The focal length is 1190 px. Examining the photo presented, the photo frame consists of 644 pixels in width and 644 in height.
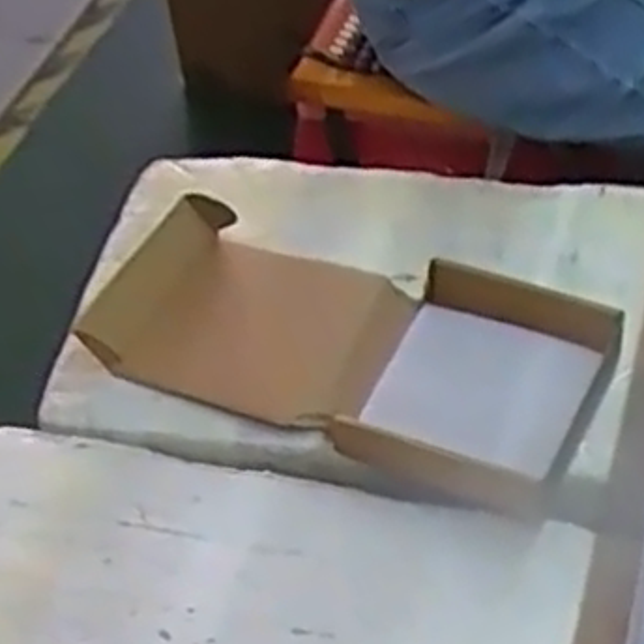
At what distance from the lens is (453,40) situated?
1.067 meters

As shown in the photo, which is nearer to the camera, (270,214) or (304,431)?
(304,431)

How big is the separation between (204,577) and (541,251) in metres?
0.361

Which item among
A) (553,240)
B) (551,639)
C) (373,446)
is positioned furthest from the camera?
(553,240)

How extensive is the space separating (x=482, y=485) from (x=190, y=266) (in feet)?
1.022

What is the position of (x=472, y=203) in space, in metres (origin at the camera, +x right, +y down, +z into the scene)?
(0.122, -0.095, 0.964)

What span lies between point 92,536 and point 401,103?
0.589 metres

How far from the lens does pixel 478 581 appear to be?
719mm

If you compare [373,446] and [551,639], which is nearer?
[551,639]

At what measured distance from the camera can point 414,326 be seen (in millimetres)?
856

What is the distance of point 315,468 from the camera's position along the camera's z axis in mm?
798

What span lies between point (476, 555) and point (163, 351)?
315mm

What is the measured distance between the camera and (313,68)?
1213 mm

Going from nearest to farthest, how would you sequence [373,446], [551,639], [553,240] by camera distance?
[551,639]
[373,446]
[553,240]

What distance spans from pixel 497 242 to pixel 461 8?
234 millimetres

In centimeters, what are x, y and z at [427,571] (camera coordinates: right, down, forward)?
(6.6, 15.7, 73.2)

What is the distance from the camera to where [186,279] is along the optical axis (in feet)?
3.109

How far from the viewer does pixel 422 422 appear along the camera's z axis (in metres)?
0.800

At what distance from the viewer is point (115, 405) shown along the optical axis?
856 millimetres

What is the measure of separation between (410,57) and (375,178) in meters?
0.166

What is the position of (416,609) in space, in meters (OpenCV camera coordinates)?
(0.057, 0.176, 0.712)

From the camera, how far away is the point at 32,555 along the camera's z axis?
77.2cm

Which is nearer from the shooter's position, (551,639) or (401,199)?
(551,639)
